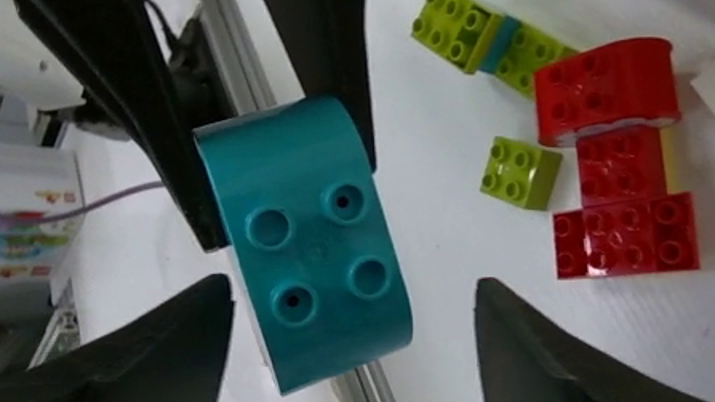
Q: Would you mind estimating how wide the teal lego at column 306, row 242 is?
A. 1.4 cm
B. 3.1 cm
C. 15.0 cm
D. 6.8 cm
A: B.
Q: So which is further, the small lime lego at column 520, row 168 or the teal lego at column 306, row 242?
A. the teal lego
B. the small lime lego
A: B.
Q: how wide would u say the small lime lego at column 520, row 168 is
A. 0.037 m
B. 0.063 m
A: A.
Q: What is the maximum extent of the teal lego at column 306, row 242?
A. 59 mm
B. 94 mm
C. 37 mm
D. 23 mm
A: A.
